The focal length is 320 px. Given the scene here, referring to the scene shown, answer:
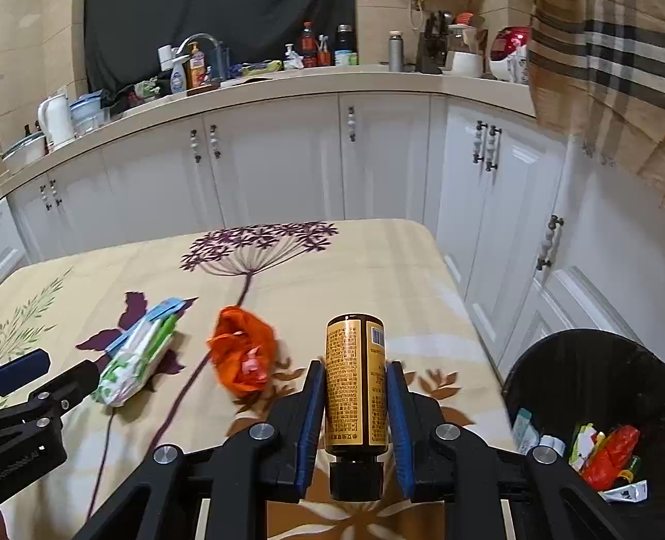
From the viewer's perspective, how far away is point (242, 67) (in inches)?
49.99

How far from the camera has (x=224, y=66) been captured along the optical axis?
3.982 ft

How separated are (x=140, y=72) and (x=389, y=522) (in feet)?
6.297

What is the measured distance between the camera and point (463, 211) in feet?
3.033

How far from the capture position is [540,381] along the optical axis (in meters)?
0.285

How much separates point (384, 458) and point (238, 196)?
105.9 cm

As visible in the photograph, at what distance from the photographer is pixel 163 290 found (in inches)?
11.23

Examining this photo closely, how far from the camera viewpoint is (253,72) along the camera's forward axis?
50.39 inches

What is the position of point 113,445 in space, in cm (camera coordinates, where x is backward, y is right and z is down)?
(-15.1, -14.9, 11.1)

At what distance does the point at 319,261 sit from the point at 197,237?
0.569 feet

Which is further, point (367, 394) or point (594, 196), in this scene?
point (594, 196)

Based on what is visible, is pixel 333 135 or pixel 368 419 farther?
pixel 333 135

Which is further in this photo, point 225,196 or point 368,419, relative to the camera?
point 225,196

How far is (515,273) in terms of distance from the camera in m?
0.666

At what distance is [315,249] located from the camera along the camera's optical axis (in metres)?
0.317

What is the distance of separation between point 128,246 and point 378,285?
0.348 meters

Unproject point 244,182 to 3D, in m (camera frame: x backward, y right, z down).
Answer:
(-1.046, -0.305, -0.302)

